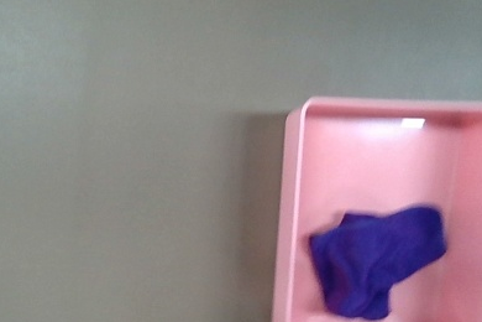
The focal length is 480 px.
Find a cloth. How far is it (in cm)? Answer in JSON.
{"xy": [372, 252], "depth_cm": 59.6}
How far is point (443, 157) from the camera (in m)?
0.60
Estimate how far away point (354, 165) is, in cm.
59.9
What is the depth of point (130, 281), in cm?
62.2
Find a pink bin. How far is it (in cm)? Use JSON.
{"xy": [381, 156], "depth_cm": 59.8}
